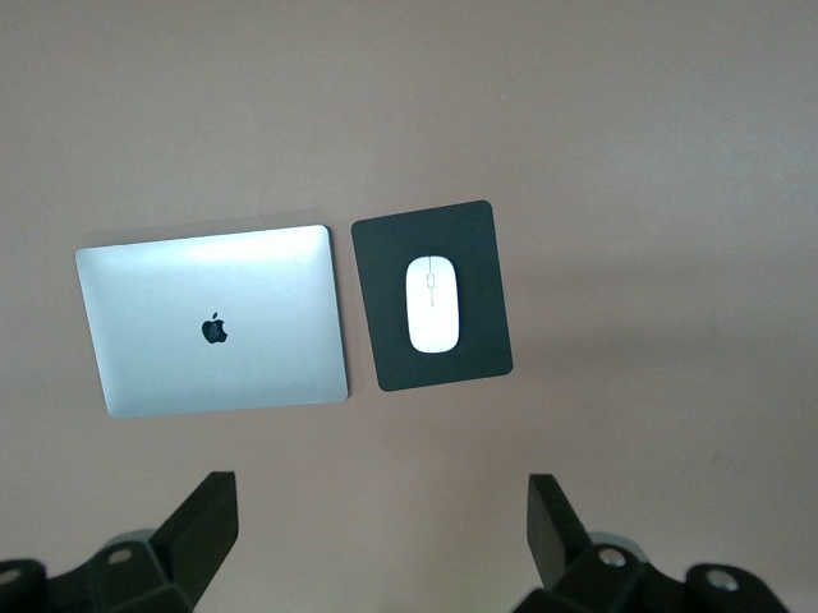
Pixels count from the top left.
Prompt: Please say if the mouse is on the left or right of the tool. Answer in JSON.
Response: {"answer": "right"}

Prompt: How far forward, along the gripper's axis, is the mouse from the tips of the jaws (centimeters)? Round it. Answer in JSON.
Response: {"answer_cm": 41}

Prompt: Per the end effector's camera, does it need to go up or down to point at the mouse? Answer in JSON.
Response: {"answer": "up"}

